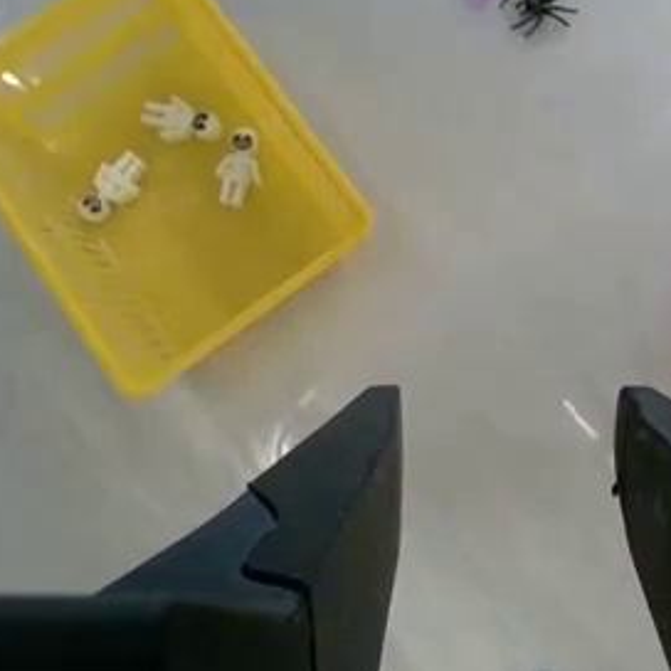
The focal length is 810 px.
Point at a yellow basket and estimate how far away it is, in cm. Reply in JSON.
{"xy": [168, 275], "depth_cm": 35.0}
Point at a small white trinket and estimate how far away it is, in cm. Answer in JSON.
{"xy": [186, 124], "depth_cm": 35.3}
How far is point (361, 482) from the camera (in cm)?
7.6
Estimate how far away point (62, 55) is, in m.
0.332
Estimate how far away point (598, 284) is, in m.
0.357
